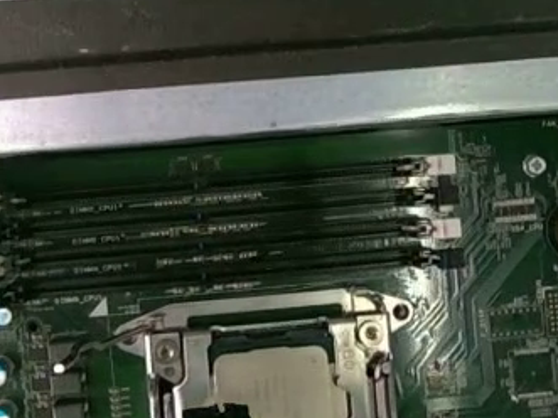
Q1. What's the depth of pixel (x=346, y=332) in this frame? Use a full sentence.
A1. The estimated depth of pixel (x=346, y=332) from the camera is 0.231m.

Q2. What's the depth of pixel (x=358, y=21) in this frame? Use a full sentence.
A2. The estimated depth of pixel (x=358, y=21) from the camera is 0.082m.

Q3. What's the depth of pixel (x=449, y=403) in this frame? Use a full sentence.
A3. The estimated depth of pixel (x=449, y=403) from the camera is 0.245m.

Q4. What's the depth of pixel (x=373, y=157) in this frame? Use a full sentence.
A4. The estimated depth of pixel (x=373, y=157) from the camera is 0.237m.

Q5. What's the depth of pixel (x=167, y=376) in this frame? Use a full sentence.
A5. The estimated depth of pixel (x=167, y=376) from the camera is 0.225m.

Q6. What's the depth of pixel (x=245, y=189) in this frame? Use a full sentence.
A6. The estimated depth of pixel (x=245, y=189) from the camera is 0.229m.

